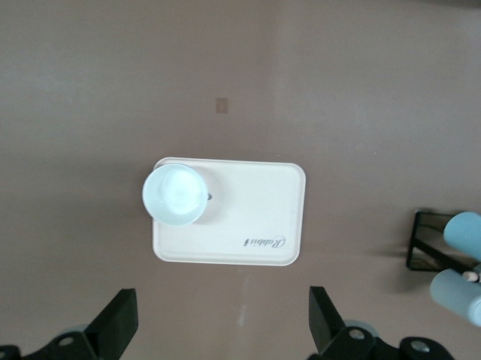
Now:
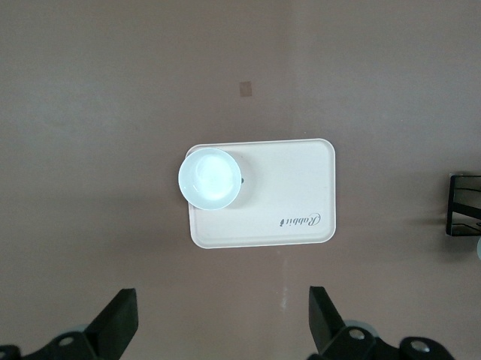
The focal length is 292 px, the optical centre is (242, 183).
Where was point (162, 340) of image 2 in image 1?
hidden
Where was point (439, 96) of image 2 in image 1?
[413, 133]
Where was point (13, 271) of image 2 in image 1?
out of view
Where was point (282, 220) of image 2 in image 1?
[247, 240]
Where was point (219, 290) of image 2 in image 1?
[177, 303]
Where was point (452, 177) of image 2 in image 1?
[417, 213]
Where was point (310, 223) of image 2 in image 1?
[274, 245]
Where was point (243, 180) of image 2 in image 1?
[210, 197]
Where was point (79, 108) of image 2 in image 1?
[46, 106]
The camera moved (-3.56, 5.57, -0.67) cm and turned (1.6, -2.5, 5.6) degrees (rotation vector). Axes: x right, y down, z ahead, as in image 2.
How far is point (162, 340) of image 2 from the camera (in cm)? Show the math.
Match in image 1: hidden, so can't triangulate
Depth by eye ≈ 65.5 cm
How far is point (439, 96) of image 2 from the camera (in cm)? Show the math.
Match in image 1: (413, 133)
Lens distortion: small
With the camera's turn undone = (413, 133) rotated by (-1.6, 2.5, -5.6) degrees = (424, 123)
Parallax in y = 123 − 96 = 27 px
Pixels from centre = 123 − 183 = -60 px
Depth = (focal length × move down − pixels from centre × move ahead) ÷ parallax = (292 × 5.57 − (-60) × (-0.67)) ÷ 27 = (1626.44 − 40.2) ÷ 27 = 1586.24 ÷ 27 = 58.7 cm
